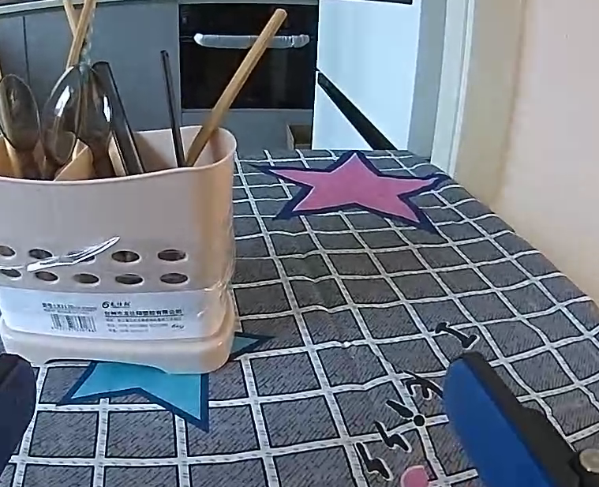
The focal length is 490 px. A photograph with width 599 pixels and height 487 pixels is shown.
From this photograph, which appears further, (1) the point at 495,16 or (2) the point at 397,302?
(1) the point at 495,16

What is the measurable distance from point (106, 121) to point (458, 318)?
27.9cm

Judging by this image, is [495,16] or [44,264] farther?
[495,16]

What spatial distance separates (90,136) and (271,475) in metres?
0.217

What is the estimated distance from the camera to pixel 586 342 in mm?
315

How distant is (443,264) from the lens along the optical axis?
41.4 cm

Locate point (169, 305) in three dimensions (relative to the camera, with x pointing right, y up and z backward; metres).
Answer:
(-0.072, -0.035, -0.262)

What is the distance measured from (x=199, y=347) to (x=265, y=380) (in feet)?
0.146

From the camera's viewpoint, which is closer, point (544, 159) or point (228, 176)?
point (228, 176)

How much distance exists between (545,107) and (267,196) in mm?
341

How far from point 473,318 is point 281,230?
195 millimetres

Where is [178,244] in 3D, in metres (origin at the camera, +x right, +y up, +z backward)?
(-0.061, -0.001, -0.242)

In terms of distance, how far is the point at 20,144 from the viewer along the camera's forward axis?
0.263 meters

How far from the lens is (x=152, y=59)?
1831mm

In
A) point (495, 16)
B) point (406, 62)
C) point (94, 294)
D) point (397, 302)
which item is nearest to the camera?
point (94, 294)

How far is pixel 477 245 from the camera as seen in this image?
0.443 metres

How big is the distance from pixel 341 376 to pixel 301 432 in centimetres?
5.0

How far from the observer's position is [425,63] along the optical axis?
26.08 inches

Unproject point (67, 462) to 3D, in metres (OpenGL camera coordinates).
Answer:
(-0.115, -0.115, -0.211)

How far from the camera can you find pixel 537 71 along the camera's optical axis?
0.502m

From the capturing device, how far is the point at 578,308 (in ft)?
1.145

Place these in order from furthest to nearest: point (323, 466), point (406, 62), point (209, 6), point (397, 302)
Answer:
point (209, 6)
point (406, 62)
point (397, 302)
point (323, 466)

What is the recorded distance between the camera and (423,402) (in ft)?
0.874
